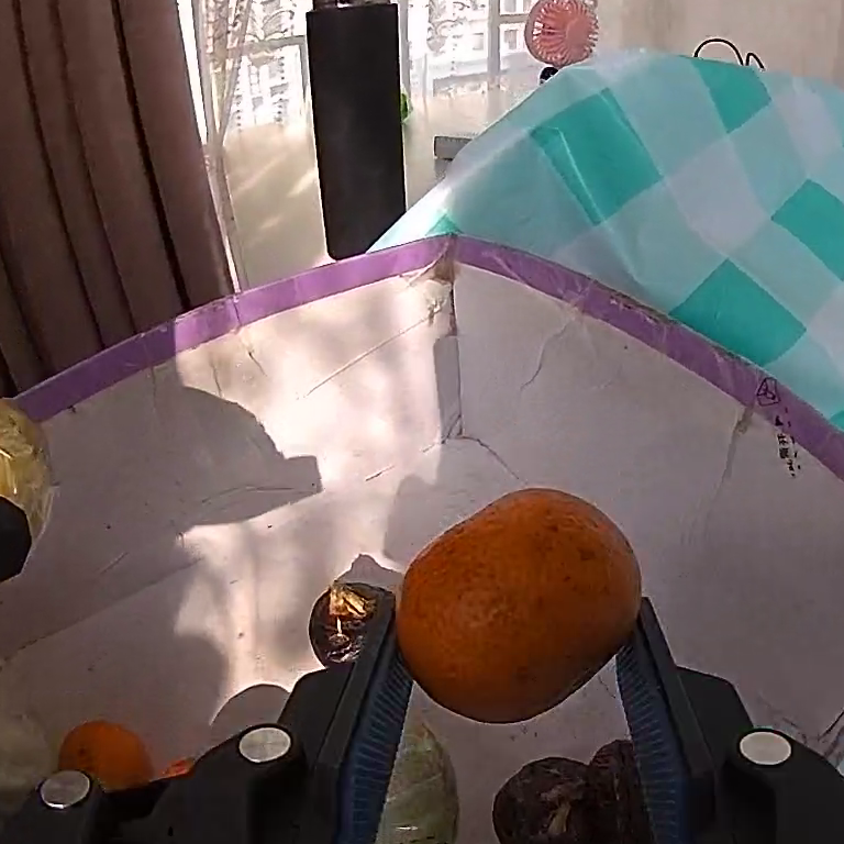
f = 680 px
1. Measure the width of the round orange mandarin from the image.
41 mm
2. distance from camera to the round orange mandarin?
98 mm
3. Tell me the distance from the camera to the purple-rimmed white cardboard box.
204 mm
